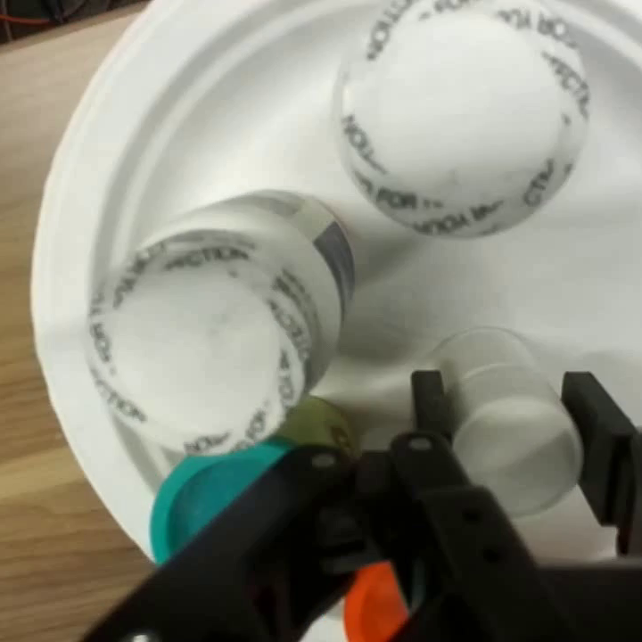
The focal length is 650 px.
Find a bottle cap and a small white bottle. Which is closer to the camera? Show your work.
Bottle cap: pixel (455, 107), depth ≈ 10.2 cm
Small white bottle: pixel (513, 428), depth ≈ 14.7 cm
Compare the depths: 10.2 < 14.7
Closer: bottle cap
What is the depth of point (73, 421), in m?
0.187
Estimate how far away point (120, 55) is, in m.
0.161
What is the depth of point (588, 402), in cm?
15.5
